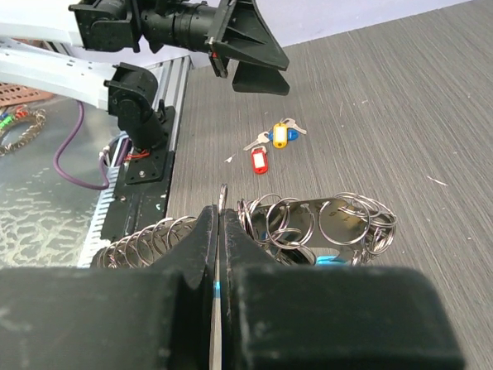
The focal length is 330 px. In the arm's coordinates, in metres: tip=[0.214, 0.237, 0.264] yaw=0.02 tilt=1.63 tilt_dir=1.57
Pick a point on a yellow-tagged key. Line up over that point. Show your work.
Yellow-tagged key: pixel (280, 129)
Going straight down, the gripper lands at: (276, 358)
Error right in the picture ≈ 0.047 m
Error up in the picture ≈ 0.331 m
Picture right, in the arm's axes = (cos(yaw), sin(yaw)) = (cos(0.02), sin(0.02)) = (1.000, 0.020)
Picture up, in the arm's axes = (-sin(yaw), cos(yaw)) = (-0.020, 1.000)
Move = error right × picture right + error up × picture up = 0.047 × (1.000, 0.020) + 0.331 × (-0.020, 1.000) = (0.040, 0.332) m
New position = tip + move = (0.214, 0.237) + (0.040, 0.332) = (0.254, 0.569) m
Distance to move = √(0.040² + 0.332²) = 0.334 m
Already lined up (within 0.02 m)? 0.334 ≥ 0.02, so no
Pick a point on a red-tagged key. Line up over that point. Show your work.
Red-tagged key: pixel (260, 165)
Going straight down, the gripper lands at: (276, 358)
Error right in the picture ≈ 0.005 m (measured in the arm's xy plane; from this camera angle, the point appears left of the landing spot)
Error up in the picture ≈ 0.268 m
Picture right, in the arm's axes = (cos(yaw), sin(yaw)) = (cos(0.02), sin(0.02)) = (1.000, 0.020)
Picture up, in the arm's axes = (-sin(yaw), cos(yaw)) = (-0.020, 1.000)
Move = error right × picture right + error up × picture up = 0.005 × (1.000, 0.020) + 0.268 × (-0.020, 1.000) = (0.000, 0.268) m
New position = tip + move = (0.214, 0.237) + (0.000, 0.268) = (0.214, 0.505) m
Distance to move = √(0.000² + 0.268²) = 0.268 m
Already lined up (within 0.02 m)? 0.268 ≥ 0.02, so no
